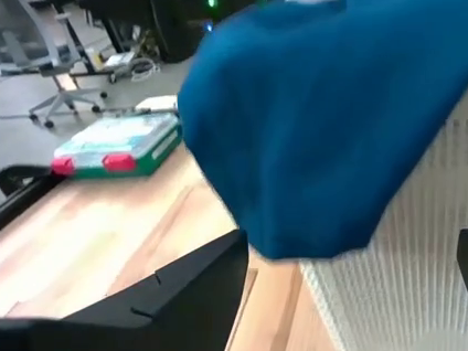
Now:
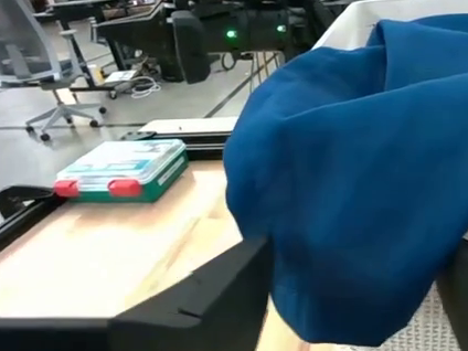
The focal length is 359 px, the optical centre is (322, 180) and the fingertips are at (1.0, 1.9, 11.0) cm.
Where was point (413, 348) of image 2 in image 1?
[379, 285]
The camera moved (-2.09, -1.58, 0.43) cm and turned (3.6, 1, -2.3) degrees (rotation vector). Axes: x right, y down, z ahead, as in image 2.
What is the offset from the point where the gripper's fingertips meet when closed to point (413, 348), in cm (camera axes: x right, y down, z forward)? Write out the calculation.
Match in image 1: (379, 285)
Lens distortion: small
Without the rotation = (379, 285) rotated by (-3.6, -1, 2.3) degrees = (369, 312)
Shift in x = 369 - 413 = -44 px
Pixels from centre = 369 - 322 = 47 px
Depth = (focal length · move right - pixels from centre · move ahead) / shift = (359 · (-2.09) - 47 · 0.43) / (-44) = (-750.31 - 20.21) / (-44) = -770.52 / (-44) = 17.5 cm
Right of the camera = (x - centre x) · depth / focal length = (413 - 322) · 17.5 / 359 = 4.4 cm
Down from the camera = (y - centre y) · depth / focal length = (348 - 180) · 17.5 / 359 = 8.2 cm
From the fingertips = (right, down, depth) - fingertips = (4.4, 8.2, 17.5) - (1.0, 1.9, 11.0) = (3.4, 6.3, 6.5) cm
Between the fingers? no
